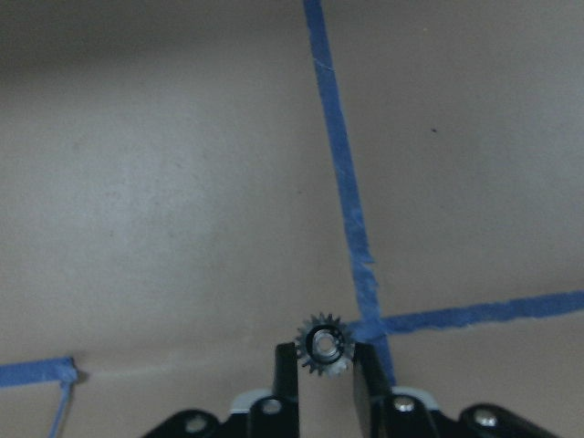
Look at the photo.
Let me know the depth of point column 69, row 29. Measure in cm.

24

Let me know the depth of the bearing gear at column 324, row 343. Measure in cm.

17

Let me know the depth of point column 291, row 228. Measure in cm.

21

